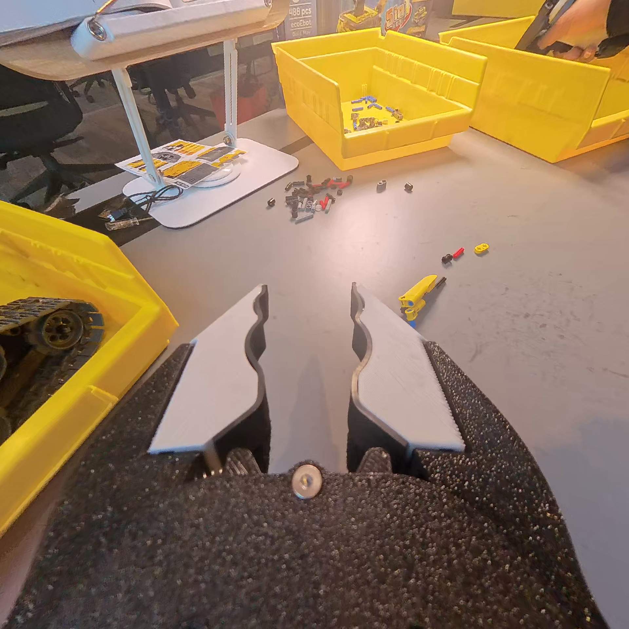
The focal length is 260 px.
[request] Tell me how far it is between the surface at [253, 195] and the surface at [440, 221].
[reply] That's roughly 243 millimeters.
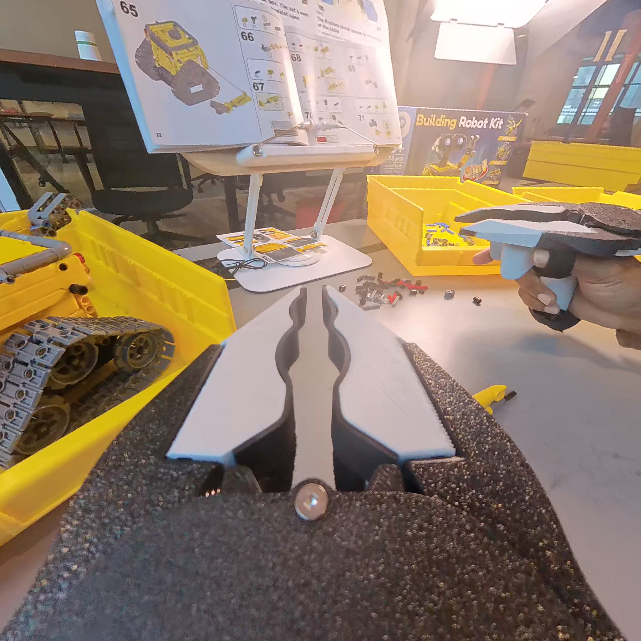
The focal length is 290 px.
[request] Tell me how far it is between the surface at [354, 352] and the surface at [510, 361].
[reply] That's roughly 277 millimeters.
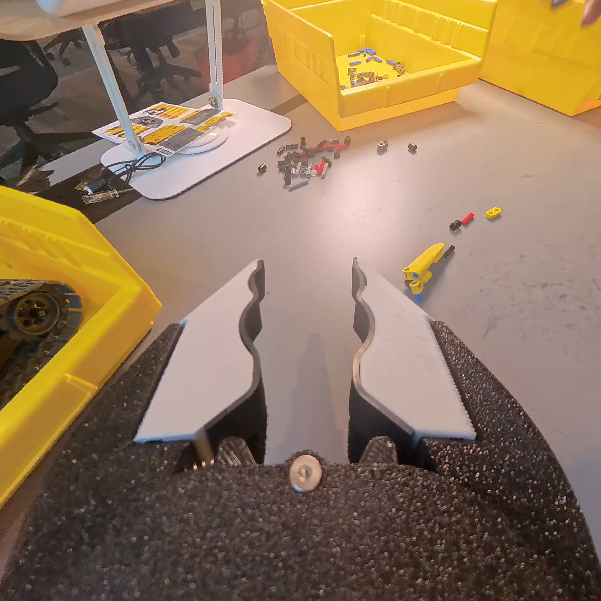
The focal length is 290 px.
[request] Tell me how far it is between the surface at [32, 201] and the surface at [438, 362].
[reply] That's roughly 218 millimeters.
